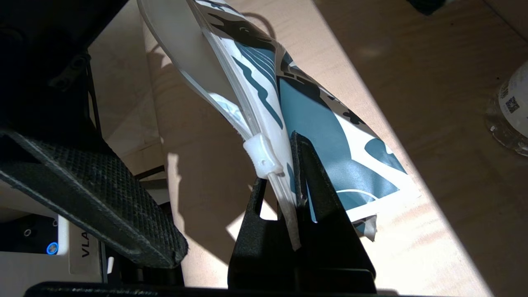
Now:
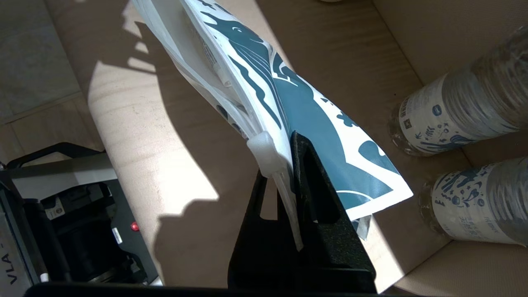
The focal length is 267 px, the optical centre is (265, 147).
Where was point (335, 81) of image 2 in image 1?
[403, 68]
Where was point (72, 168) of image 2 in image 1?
hidden
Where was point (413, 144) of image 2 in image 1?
[526, 135]
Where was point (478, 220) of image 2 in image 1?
out of view
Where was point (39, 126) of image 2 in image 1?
[159, 153]
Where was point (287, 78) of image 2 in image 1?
moved
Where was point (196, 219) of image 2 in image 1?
[220, 209]
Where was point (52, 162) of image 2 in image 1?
[158, 180]
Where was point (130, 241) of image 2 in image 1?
hidden
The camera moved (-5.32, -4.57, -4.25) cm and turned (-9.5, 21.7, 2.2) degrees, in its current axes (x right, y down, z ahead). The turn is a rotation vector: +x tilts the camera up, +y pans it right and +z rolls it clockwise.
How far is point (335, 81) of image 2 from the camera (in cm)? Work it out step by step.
Match in image 1: (403, 68)
Lens distortion: small
Without the rotation = (403, 68) rotated by (9.5, -21.7, -2.2) degrees = (292, 25)
Shift in y = 25 - 81 = -56 px
Pixels from centre = 25 - 147 = -122 px
Depth = (focal length * move down - pixels from centre * move ahead) / shift = (267 * (-4.57) - (-122) * (-4.25)) / (-56) = (-1220.19 - 518.5) / (-56) = -1738.69 / (-56) = 31.0 cm
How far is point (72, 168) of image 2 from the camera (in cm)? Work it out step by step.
Match in image 1: hidden, so can't triangulate
Depth by eye ≈ 69.4 cm
